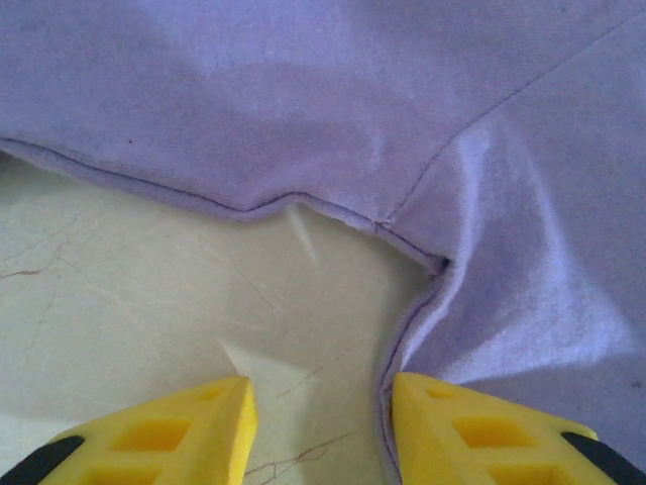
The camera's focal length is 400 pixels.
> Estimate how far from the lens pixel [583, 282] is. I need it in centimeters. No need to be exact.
10 cm
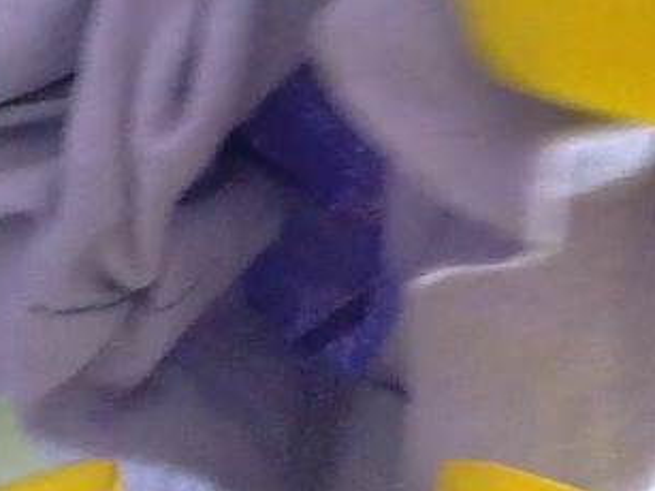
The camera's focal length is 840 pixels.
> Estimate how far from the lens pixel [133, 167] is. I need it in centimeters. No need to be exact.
10 cm
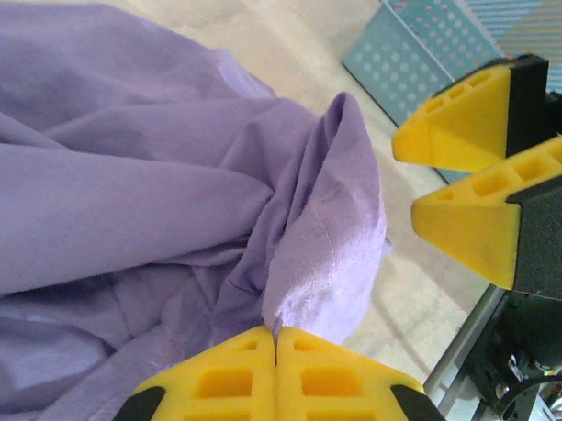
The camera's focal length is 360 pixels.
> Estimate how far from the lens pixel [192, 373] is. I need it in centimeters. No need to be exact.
7 cm
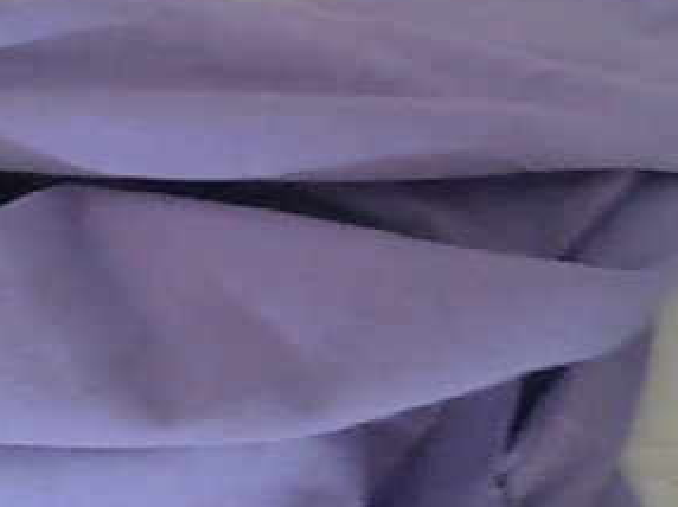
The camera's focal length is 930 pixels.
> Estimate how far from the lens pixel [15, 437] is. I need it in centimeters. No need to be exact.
16 cm
